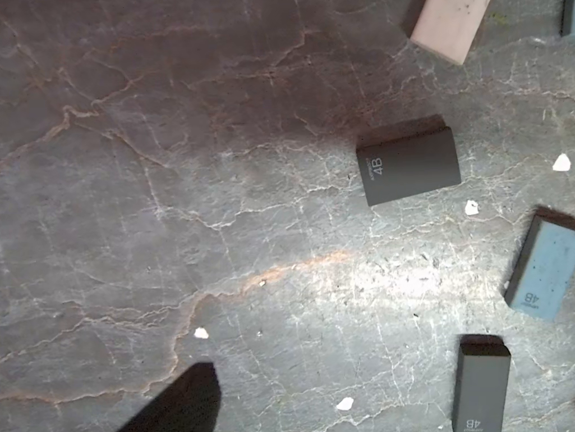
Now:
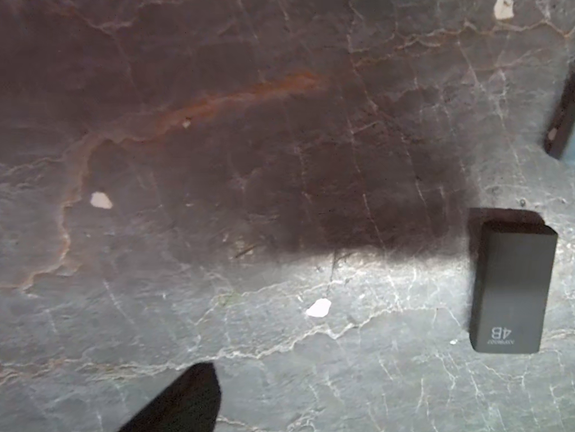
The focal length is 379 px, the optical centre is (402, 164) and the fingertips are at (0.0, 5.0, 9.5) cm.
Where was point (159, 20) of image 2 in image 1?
[249, 221]
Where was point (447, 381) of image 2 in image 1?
out of view
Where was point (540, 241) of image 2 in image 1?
[498, 360]
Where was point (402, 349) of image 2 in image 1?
out of view
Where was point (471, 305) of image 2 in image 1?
[452, 401]
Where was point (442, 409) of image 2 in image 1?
out of view
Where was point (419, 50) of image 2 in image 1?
[416, 235]
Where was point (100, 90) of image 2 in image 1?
[207, 264]
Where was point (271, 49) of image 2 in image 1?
[320, 237]
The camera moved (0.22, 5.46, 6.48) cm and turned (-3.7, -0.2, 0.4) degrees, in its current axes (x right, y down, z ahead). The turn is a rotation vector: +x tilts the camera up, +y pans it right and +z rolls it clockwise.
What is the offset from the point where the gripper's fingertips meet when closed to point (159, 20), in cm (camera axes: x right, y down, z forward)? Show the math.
In image 1: (249, 221)
Lens distortion: small
Without the rotation = (249, 221) rotated by (3.7, 0.2, -0.4) degrees = (252, 197)
Disparity in y = 197 - 20 = 177 px
Pixels from centre = 197 - 164 = 33 px
Depth = (focal length * move down - pixels from centre * move ahead) / disparity = (379 * 5.46 - 33 * 6.48) / 177 = (2069.34 - 213.84) / 177 = 1855.5 / 177 = 10.5 cm
Right of the camera: about -6.8 cm
Down from the camera: about -3.7 cm
Offset = (right, down, depth) - fingertips = (-6.8, -3.7, 10.5) - (0.0, 5.0, 9.5) = (-6.8, -8.7, 1.0) cm
Would the fingertips close on that exact spot? no
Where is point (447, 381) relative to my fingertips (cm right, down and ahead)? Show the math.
In image 1: out of view, so can't triangulate
Depth: about 15.0 cm
Right of the camera: about 1.8 cm
Down from the camera: about 8.1 cm
Offset = (right, down, depth) - fingertips = (1.8, 8.1, 15.0) - (0.0, 5.0, 9.5) = (1.8, 3.1, 5.5) cm
Would the fingertips close on that exact spot? no
